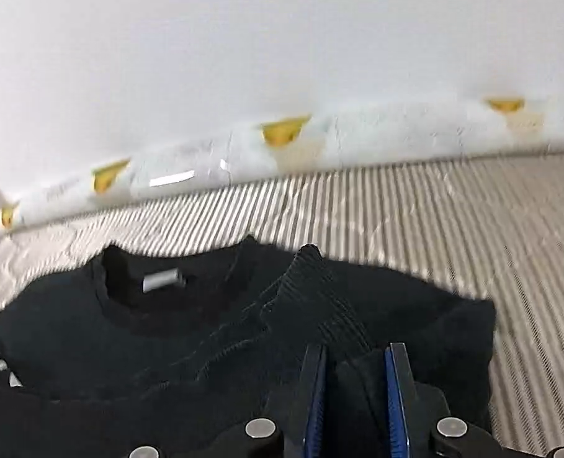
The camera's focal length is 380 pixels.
Say the depth of the spot at pixel (330, 96). Around 0.421 m.
Could you tell me how far apart the spot at pixel (551, 372) and the spot at pixel (127, 348) really are? Around 0.310 m.
Range to the spot at pixel (239, 56)? Around 0.404 m.
Distance of the spot at pixel (228, 455) from the lens? Around 0.068 m.
From this vantage point, how far off is the spot at pixel (127, 348)? Around 0.281 m.
Which is at a greater distance from the camera, the spot at pixel (419, 287) or the spot at pixel (50, 257)? The spot at pixel (50, 257).
